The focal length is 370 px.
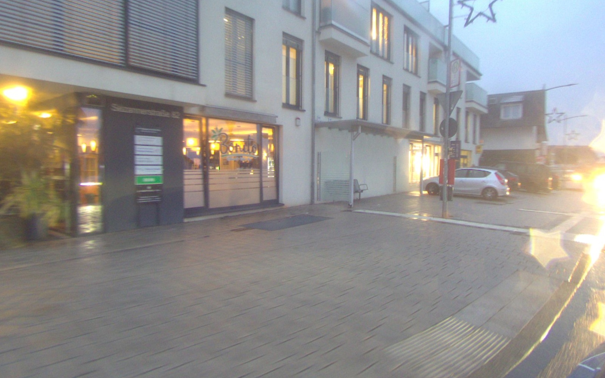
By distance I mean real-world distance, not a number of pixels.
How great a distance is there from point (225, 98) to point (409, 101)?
13.8 m

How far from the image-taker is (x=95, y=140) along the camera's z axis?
7.99 meters

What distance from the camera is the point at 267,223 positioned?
30.9 feet

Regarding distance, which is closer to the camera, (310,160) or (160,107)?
(160,107)

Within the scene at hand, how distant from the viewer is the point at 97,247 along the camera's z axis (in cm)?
661

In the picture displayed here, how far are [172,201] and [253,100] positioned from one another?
13.1 feet

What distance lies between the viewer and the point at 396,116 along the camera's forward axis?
64.0ft

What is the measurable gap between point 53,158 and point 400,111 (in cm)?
1609

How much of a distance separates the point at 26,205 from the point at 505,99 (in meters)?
45.5

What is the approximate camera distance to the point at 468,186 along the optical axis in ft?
61.1

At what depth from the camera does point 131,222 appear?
8.49 metres

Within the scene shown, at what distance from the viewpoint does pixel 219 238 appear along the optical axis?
7.46 metres

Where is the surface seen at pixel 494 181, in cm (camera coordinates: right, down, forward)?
(908, -35, 1800)

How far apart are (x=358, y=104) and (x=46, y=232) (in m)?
13.1

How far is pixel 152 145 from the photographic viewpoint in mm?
8761

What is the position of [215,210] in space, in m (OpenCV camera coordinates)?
(-2.48, 0.59, 10.51)

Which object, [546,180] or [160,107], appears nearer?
[160,107]

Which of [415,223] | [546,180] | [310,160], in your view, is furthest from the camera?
[546,180]

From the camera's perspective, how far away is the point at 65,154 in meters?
7.58

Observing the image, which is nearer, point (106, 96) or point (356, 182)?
point (106, 96)

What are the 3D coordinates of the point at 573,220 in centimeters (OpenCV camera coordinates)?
(787, 88, 1111)

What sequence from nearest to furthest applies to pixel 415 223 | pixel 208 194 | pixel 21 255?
pixel 21 255 → pixel 415 223 → pixel 208 194

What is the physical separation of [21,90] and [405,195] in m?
15.3
